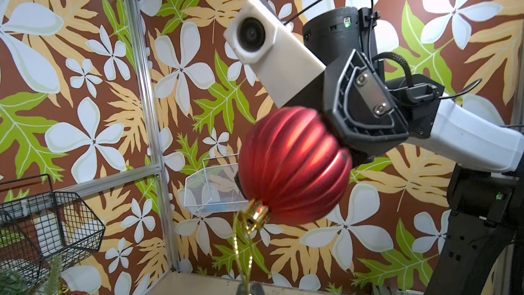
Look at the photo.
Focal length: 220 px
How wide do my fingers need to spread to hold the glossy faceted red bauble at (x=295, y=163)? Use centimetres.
I'd put it at 4.4 centimetres.
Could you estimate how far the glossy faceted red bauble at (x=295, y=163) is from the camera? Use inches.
Somewhere near 3.6 inches.
